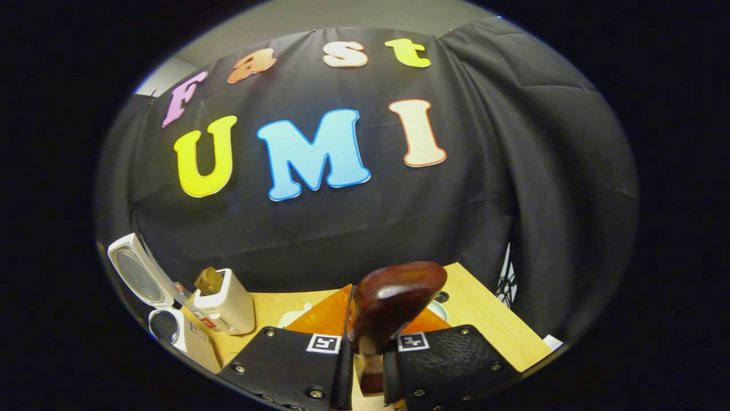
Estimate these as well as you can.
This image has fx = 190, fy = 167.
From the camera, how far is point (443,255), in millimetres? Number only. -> 665
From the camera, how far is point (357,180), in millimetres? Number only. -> 593
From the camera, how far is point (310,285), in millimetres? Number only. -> 627
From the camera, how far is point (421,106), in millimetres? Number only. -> 579
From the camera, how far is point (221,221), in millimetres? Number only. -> 520
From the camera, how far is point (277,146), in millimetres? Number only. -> 524
